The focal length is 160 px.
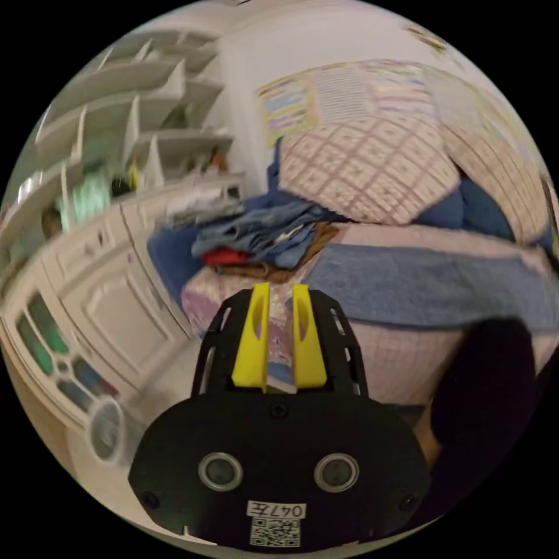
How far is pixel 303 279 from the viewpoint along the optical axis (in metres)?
0.448

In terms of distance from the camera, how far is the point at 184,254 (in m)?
0.598

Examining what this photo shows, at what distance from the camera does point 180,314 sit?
1020 millimetres

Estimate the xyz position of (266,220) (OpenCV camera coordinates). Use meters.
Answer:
(-0.040, -0.186, 0.457)

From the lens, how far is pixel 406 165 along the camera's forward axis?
1.737 ft

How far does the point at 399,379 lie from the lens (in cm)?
22.3

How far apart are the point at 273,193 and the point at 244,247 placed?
2.367 feet

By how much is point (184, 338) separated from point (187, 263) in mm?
777

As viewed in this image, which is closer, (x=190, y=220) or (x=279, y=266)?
(x=279, y=266)

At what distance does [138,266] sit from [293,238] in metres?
0.886

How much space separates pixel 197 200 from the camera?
63.0 centimetres

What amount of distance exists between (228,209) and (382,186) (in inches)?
30.20

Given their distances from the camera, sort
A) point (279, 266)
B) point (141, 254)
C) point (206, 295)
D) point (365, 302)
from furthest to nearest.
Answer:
point (141, 254) > point (206, 295) > point (279, 266) > point (365, 302)

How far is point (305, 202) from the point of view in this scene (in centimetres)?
82.9

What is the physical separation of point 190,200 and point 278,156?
26.59 inches

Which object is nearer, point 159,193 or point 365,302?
point 365,302

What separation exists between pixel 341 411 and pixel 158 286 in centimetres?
113.5

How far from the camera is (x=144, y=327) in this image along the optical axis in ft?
2.642

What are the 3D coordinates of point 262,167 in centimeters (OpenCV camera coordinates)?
(-17.0, -107.4, 128.1)

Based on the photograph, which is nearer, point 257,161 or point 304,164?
point 304,164

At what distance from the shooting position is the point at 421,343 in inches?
8.74

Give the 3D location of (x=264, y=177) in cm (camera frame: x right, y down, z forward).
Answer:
(-15.5, -99.2, 132.2)

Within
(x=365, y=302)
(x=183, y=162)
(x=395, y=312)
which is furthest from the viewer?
(x=183, y=162)
